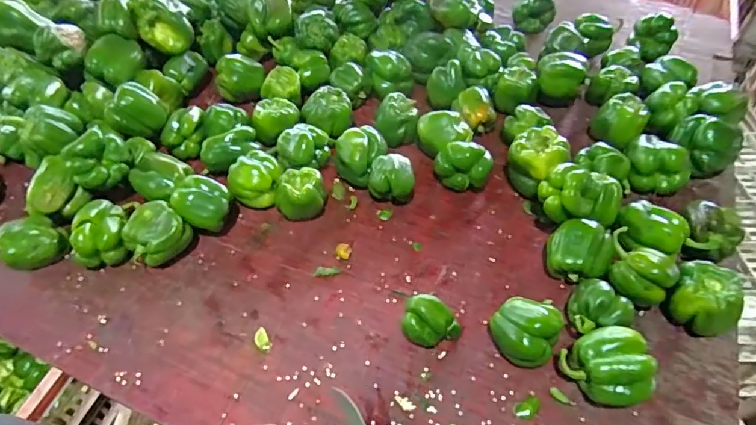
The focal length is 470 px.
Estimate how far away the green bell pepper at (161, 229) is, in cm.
63.5
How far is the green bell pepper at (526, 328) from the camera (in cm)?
56.1
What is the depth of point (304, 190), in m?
0.658
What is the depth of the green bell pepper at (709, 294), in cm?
58.3
